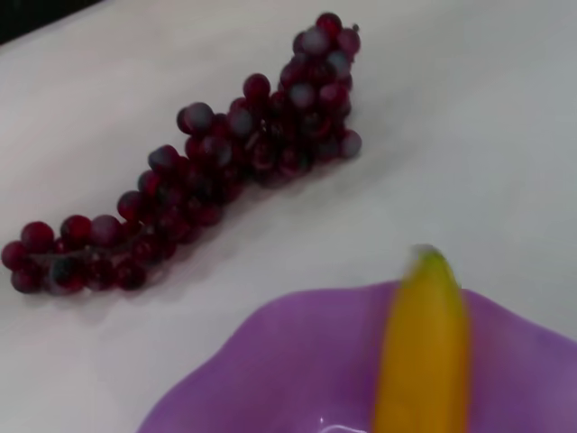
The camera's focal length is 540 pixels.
The spot at pixel (207,220) sits 0.324 m from the camera.
In the real scene, the spot at pixel (411,221) and the spot at pixel (224,158) are separated by 0.119 m, point to point.
Measured in 3D, the distance from the spot at pixel (256,358) to the spot at pixel (200,220) is 0.108 m.
The spot at pixel (273,124) sits 0.333 m from the camera.
Relative to the camera, the spot at pixel (256,358) sits at a depth of 0.241 m.
From the spot at pixel (113,192) to the spot at pixel (207,220) it is 0.083 m.
The spot at pixel (411,221) has a depth from the camera of 0.333 m.
The spot at pixel (200,220) appears at a camera distance of 0.321 m.
